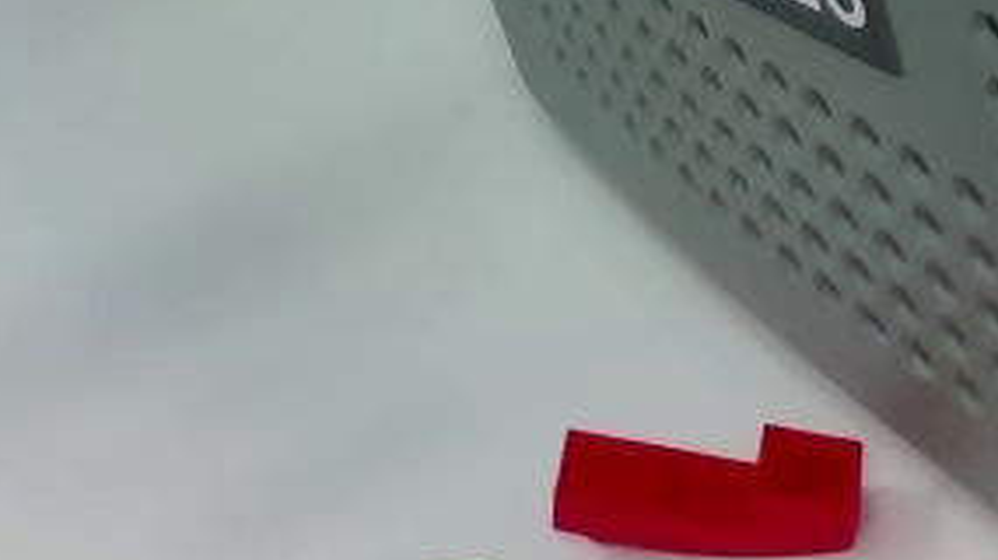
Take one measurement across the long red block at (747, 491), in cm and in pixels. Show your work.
True span ≈ 4.7 cm
Edge pixels: (558, 491), (859, 491)
Apparent span = 859 - 558 = 301 px
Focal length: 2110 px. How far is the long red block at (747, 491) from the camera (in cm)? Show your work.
Depth = focal length · true span / apparent span = 2110 · 4.7 / 301 = 32.9 cm
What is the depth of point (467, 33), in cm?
49.3
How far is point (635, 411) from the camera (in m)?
0.38
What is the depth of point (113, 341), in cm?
44.6
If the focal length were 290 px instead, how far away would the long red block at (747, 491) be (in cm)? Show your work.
Depth = focal length · true span / apparent span = 290 · 4.7 / 301 = 4.5 cm
